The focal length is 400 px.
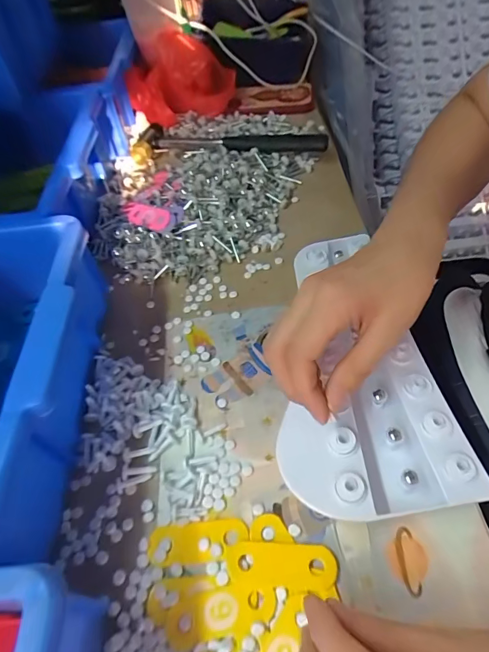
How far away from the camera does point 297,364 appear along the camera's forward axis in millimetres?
217

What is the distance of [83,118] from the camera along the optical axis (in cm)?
43.3

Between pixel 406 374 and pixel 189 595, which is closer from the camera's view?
pixel 189 595

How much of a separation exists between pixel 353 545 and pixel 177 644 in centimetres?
11.4

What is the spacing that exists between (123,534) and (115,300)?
214 mm

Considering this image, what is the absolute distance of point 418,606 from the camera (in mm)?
222

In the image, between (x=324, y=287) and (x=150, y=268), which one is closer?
(x=324, y=287)

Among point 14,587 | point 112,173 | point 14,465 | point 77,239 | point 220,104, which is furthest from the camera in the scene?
point 220,104

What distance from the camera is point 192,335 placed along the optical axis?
0.352 meters

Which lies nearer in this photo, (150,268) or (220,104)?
(150,268)

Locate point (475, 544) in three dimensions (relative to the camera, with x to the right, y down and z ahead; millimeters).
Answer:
(137, 130, 236)

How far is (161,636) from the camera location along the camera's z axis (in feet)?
0.738

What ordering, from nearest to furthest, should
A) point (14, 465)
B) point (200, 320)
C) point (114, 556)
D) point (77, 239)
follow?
point (14, 465)
point (114, 556)
point (77, 239)
point (200, 320)

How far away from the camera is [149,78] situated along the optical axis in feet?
1.740

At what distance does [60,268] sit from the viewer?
0.280 metres

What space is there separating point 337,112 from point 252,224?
13.93 inches

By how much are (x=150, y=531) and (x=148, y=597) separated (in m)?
0.036

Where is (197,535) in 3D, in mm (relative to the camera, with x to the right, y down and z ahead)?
(-30, 134, 254)

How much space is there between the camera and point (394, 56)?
71.1 cm

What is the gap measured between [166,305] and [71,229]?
107 millimetres

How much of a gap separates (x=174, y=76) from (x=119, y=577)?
1.838 ft

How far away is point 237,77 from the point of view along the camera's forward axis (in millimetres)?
583

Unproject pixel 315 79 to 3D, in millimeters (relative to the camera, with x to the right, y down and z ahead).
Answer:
(108, -375, 604)
